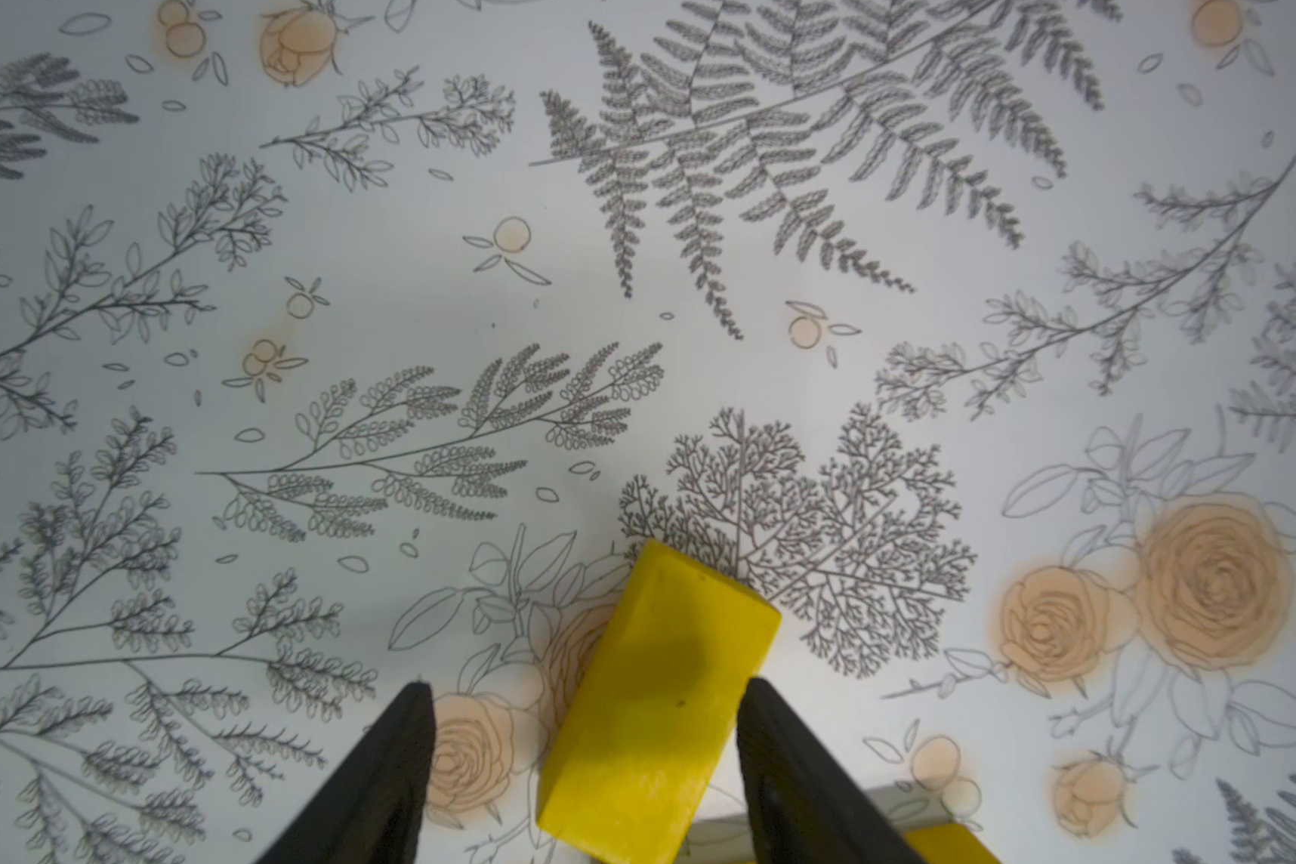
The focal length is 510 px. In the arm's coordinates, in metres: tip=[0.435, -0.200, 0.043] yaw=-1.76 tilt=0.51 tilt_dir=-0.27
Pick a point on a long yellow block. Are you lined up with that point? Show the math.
Long yellow block: pixel (684, 647)
Where the gripper would land: (572, 648)
Gap right in the picture ≈ 0.022 m
Gap up in the picture ≈ 0.005 m
Picture right, in the arm's axes = (cos(yaw), sin(yaw)) = (cos(-1.76), sin(-1.76)) = (-0.188, -0.982)
Picture up, in the arm's axes = (-sin(yaw), cos(yaw)) = (0.982, -0.188)
Move = gap right * picture right + gap up * picture up = 0.022 * (-0.188, -0.982) + 0.005 * (0.982, -0.188) = (0.001, -0.023) m
New position = tip + move = (0.435, -0.200) + (0.001, -0.023) = (0.436, -0.223) m
Distance to move = sqrt(0.001^2 + (-0.023)^2) = 0.023 m
Lined up (within 0.02 m)? 0.023 >= 0.02, so no
